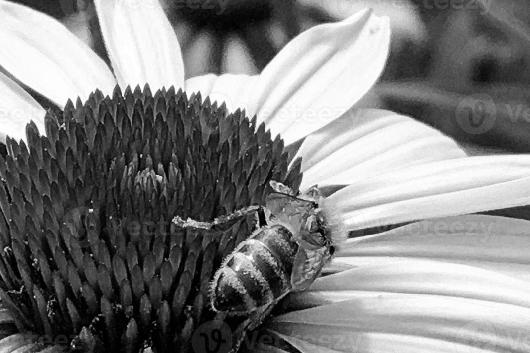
Quick one: depth of the white petal seen at x=369, y=147, in cm? Round it. Don't use digits.
Answer:
Fourteen centimetres.
Checking: how far is the bee seen at x=273, y=253 from my camera right now, in cm? Round it. Don't use digits.
Answer:
Eleven centimetres.
Estimate the true distance between the white petal seen at x=369, y=147 and the spiky flower disc seen at x=122, y=219. (Unit: cm) Round it. Don't use digits.
Answer:
Three centimetres.
